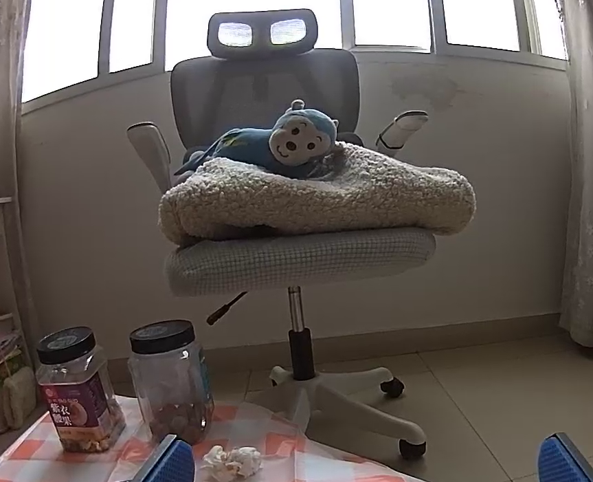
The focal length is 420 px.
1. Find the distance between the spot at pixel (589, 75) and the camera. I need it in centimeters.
It's roughly 106.2 centimeters from the lens.
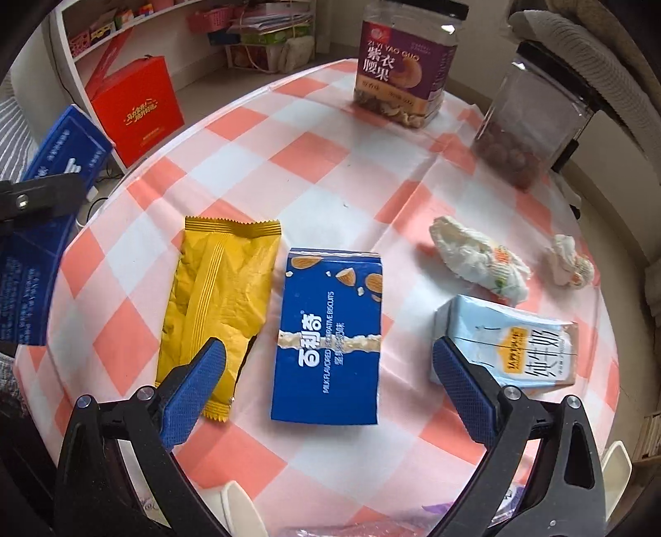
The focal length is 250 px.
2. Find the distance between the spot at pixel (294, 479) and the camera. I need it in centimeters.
It's roughly 11.1 centimeters from the lens.
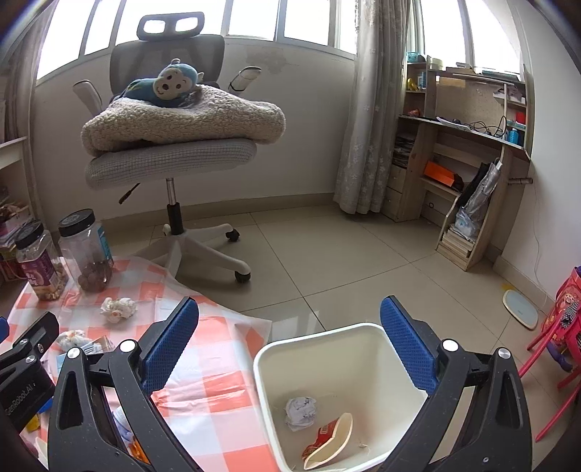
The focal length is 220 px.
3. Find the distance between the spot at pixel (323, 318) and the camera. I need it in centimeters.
It's roughly 68.2 centimeters from the lens.
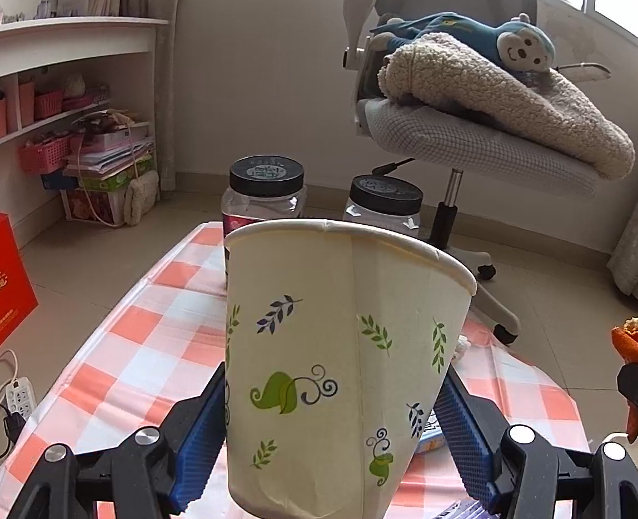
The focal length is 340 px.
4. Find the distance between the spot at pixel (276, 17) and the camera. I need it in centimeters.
It's roughly 99.1 centimeters from the lens.
